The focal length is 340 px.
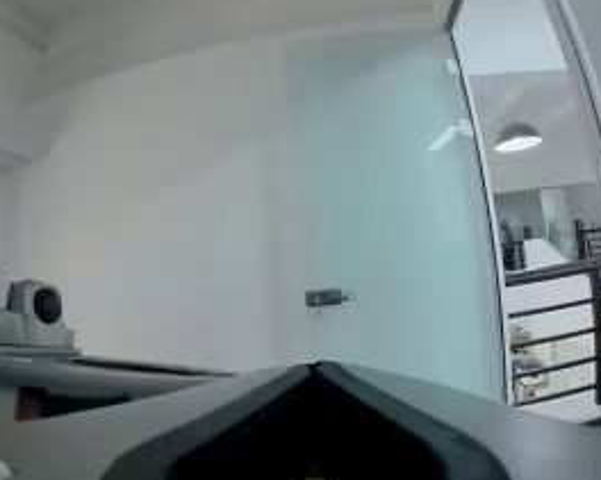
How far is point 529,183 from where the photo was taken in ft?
9.04

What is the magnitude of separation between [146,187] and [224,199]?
1.644 ft

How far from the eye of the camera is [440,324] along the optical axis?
5.039 feet

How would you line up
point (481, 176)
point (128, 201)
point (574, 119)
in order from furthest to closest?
point (574, 119) > point (128, 201) > point (481, 176)

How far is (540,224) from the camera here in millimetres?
2697

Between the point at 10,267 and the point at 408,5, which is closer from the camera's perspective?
the point at 408,5

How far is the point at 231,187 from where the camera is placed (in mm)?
1761

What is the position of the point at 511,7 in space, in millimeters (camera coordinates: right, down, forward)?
(1132, -1227, 1395)

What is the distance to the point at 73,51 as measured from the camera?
6.997ft

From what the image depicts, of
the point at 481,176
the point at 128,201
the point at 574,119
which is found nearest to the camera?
the point at 481,176

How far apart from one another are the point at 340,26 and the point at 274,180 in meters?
0.98

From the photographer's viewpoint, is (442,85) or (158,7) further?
(158,7)

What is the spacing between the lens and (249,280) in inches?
68.06

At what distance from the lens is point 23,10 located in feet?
6.62

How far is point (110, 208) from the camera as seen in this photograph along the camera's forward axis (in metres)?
1.93

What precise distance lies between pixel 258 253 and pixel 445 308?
94.2 centimetres

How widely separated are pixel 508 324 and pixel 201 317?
153.6 cm

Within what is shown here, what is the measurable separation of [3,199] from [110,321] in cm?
137.3

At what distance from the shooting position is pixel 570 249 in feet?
8.60

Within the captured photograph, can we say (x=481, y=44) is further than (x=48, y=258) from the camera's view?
No

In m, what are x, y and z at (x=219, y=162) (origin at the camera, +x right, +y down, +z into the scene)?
(-0.436, -0.409, 1.781)

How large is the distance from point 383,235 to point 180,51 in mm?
1668

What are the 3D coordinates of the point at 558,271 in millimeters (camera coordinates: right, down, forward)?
(1468, 218, 1676)
